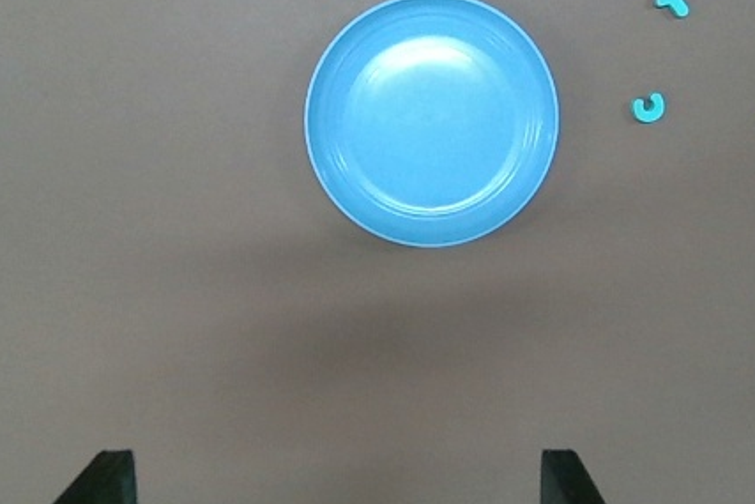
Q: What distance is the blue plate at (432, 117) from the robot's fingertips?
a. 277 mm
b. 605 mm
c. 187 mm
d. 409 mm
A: d
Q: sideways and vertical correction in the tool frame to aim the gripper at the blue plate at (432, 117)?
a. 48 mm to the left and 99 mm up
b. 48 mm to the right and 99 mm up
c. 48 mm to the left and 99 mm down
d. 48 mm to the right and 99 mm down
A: b
